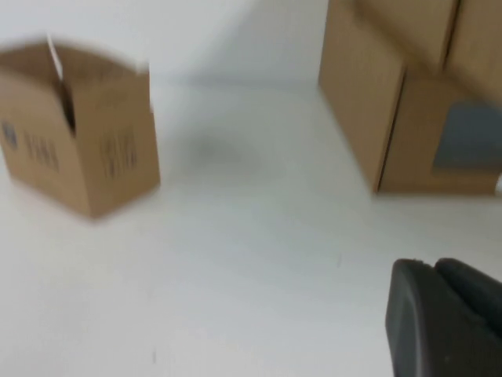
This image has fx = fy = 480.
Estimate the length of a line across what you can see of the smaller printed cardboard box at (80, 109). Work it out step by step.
Physical size ≈ 16.0 cm
Opposite edges: (80, 47), (80, 213)
Size in pixels = 213 - 47 = 166 px
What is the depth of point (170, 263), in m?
0.39
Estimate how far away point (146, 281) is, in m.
0.36
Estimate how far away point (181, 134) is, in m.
0.60
